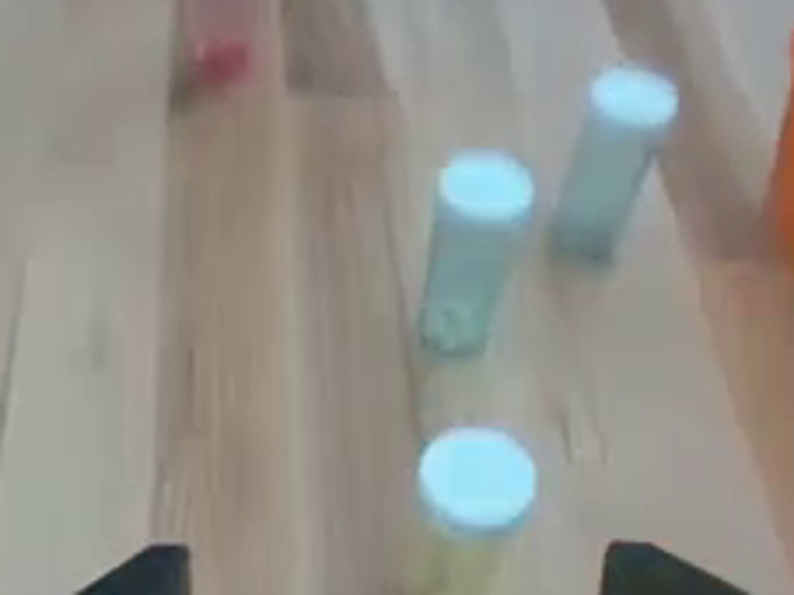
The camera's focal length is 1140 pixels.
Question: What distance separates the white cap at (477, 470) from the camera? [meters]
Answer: approx. 0.257 m

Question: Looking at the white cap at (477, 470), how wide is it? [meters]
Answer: approx. 0.025 m

